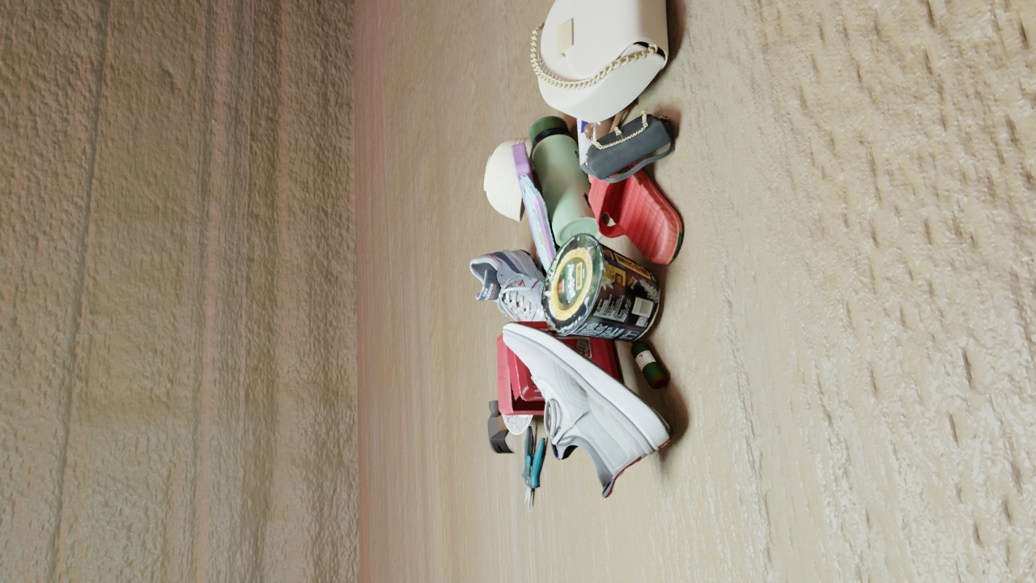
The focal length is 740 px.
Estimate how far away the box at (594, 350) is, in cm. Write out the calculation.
Edges: (496, 370), (621, 370)
Actual span ~ 18.2 cm
Apparent span = 621 - 496 = 125 px
Depth = focal length * actual span / apparent span = 740 * 18.2 / 125 = 107.7 cm
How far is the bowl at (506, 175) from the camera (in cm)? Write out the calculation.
Edges: (523, 138), (509, 218)
Actual span ~ 14.4 cm
Apparent span = sqrt((523 - 509)**2 + (218 - 138)**2) = 81 px
Depth = focal length * actual span / apparent span = 740 * 14.4 / 81 = 131.6 cm
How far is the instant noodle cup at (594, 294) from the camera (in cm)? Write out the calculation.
Edges: (542, 292), (661, 292)
Actual span ~ 15.7 cm
Apparent span = 661 - 542 = 119 px
Depth = focal length * actual span / apparent span = 740 * 15.7 / 119 = 97.6 cm
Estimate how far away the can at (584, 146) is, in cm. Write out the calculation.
Edges: (581, 119), (584, 167)
Actual span ~ 7.4 cm
Apparent span = sqrt((584 - 581)**2 + (167 - 119)**2) = 48 px
Depth = focal length * actual span / apparent span = 740 * 7.4 / 48 = 114.1 cm
